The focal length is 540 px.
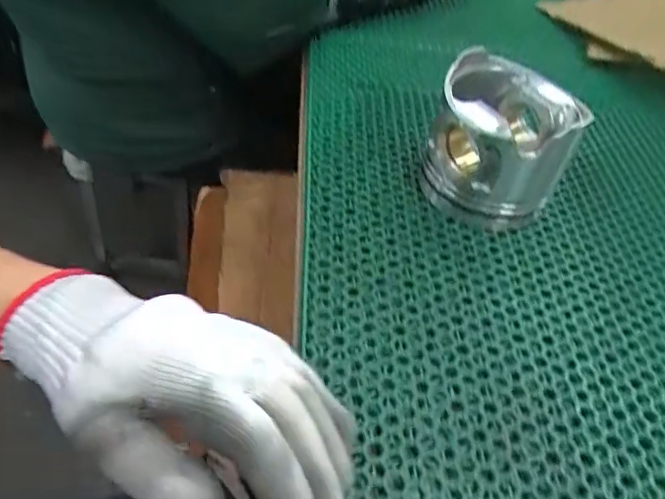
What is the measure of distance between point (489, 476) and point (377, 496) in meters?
0.066

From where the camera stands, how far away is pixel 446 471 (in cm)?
30.5

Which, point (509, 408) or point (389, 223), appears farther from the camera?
point (389, 223)

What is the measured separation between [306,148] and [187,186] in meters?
0.491

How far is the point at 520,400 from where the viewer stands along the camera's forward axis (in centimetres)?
34.0

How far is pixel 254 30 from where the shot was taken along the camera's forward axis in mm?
607

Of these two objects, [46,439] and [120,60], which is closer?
[46,439]

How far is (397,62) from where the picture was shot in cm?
61.3

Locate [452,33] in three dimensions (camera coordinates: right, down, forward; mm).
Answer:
(172, -310, 778)

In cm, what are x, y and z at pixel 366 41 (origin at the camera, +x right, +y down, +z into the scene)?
(4.0, -24.4, 63.4)

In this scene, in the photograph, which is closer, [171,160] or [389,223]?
[389,223]

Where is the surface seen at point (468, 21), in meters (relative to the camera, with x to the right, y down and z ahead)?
(0.198, -0.331, 0.787)

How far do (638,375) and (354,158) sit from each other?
0.278 meters

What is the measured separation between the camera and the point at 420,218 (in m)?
0.446

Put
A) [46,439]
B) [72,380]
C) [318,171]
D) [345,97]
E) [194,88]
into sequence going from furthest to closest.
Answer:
[194,88] → [345,97] → [318,171] → [46,439] → [72,380]

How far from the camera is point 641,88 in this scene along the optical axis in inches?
24.92

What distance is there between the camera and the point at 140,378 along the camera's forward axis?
0.688ft

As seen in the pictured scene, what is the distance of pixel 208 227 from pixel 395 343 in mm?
658

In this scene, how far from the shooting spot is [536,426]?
32.9 cm

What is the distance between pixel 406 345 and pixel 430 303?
0.043 metres

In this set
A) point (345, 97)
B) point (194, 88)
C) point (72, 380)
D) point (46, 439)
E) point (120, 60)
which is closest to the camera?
point (72, 380)

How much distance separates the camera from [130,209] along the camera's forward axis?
102.1 cm

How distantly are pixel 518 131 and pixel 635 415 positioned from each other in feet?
0.790
